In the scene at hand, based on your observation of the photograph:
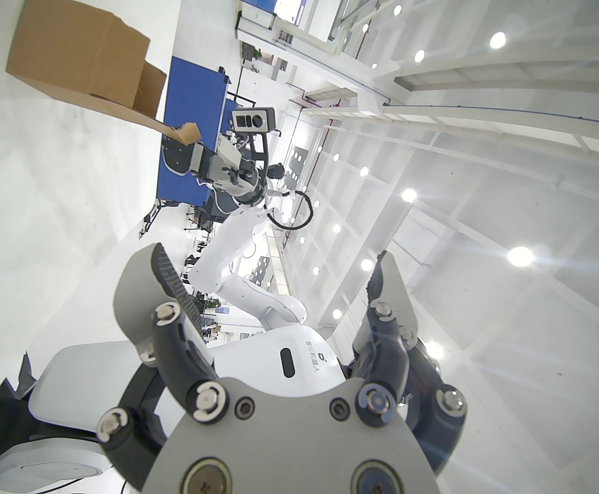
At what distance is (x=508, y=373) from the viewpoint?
294.0cm

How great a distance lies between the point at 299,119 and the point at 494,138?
6.464m

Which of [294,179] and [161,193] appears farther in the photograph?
[294,179]

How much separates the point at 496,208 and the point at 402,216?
2.026 metres

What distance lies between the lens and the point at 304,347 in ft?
1.674

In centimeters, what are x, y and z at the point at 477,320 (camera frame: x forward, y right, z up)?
(347.8, 299.7, -109.5)

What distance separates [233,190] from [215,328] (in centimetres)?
771.9

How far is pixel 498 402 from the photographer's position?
294.7cm

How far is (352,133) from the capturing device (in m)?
7.306

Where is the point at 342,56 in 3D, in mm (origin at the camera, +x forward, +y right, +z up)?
(5471, 1302, 5020)

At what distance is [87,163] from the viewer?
1.103ft

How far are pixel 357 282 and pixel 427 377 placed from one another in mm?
6324

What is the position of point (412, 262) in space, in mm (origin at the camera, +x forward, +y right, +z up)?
(4679, 2558, -196)

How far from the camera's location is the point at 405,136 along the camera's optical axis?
536.3 cm

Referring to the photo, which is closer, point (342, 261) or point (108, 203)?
point (108, 203)

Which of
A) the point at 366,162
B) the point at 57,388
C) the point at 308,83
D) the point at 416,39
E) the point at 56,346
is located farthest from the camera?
the point at 308,83

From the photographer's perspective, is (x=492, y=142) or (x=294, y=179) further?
(x=294, y=179)

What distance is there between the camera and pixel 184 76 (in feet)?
2.929

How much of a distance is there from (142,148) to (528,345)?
4.555 m

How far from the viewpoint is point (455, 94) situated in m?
4.145

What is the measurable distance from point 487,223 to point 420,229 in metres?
1.207

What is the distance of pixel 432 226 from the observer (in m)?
4.416

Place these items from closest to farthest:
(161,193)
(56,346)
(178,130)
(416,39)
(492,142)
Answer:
(178,130), (161,193), (56,346), (492,142), (416,39)
